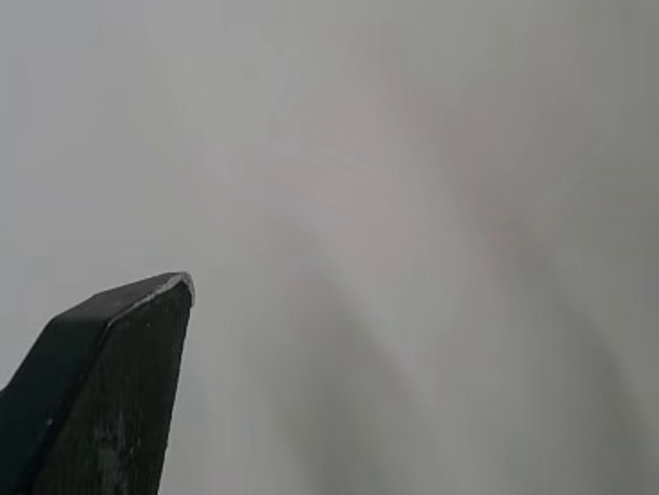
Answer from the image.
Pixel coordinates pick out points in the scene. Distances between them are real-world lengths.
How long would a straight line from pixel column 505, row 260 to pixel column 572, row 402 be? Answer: 0.031 m.
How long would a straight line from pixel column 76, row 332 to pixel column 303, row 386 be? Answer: 0.086 m.
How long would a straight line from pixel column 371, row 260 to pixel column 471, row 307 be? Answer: 0.024 m.
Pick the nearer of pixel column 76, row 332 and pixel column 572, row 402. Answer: Pixel column 76, row 332.
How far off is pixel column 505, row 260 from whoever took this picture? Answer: 0.147 m.
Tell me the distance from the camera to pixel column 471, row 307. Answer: 0.147 m.
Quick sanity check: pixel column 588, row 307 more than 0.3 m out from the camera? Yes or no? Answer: No.
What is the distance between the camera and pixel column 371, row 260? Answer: 0.157 m.
